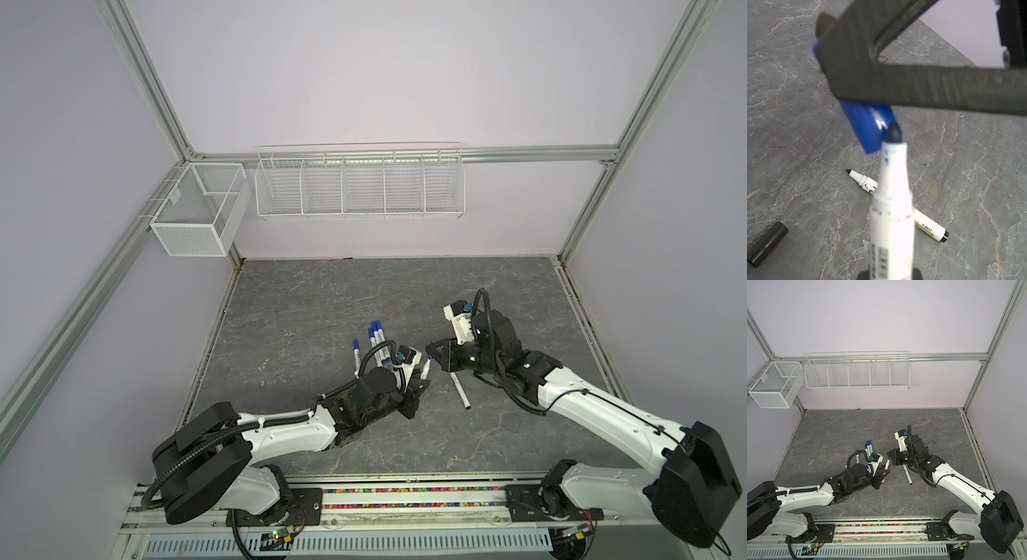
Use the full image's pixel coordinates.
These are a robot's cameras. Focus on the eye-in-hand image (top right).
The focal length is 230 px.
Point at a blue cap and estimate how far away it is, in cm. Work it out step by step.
Position in the image: (868, 127)
Opposite edges: (852, 129), (891, 110)
Span in the image = √((891 - 852)² + (129 - 110)²) = 43 px
Actual span ≈ 1.3 cm
Depth = focal length · actual span / span in the image = 230 · 1.3 / 43 = 7.0 cm
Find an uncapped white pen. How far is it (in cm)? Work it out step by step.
Position in the image: (891, 223)
Opposite edges: (870, 242), (913, 242)
Span in the image = 913 - 870 = 43 px
Actual span ≈ 1.2 cm
Depth = focal length · actual span / span in the image = 230 · 1.2 / 43 = 6.4 cm
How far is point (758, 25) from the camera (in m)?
0.355
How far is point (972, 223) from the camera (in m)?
0.272
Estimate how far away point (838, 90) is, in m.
0.063
